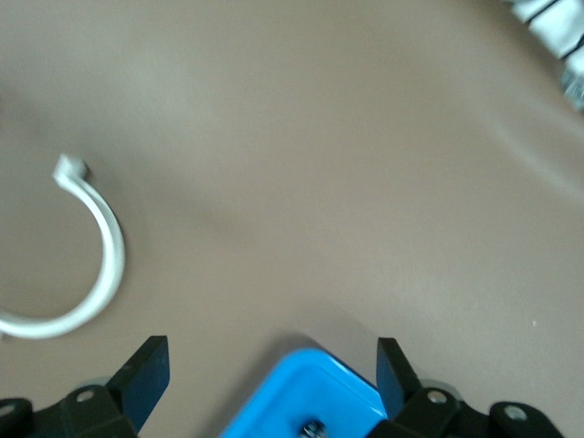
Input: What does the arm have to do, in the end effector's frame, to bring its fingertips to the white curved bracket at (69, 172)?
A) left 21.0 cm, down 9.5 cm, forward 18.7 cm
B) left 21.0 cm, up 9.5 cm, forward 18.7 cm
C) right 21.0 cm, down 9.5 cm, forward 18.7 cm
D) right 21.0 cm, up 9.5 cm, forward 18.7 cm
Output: B)
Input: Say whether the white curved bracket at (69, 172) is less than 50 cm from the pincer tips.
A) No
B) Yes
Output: B)
